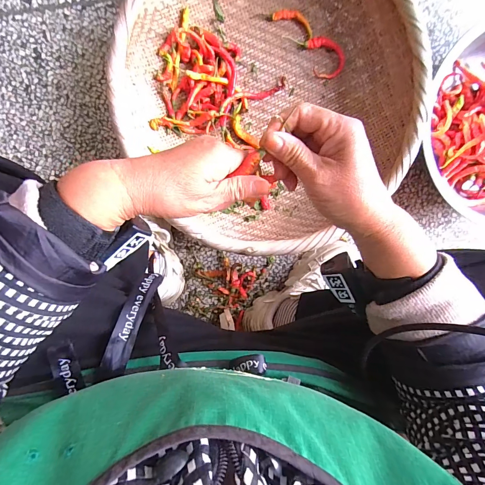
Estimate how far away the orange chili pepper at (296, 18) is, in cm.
59.2
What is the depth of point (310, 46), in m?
0.583
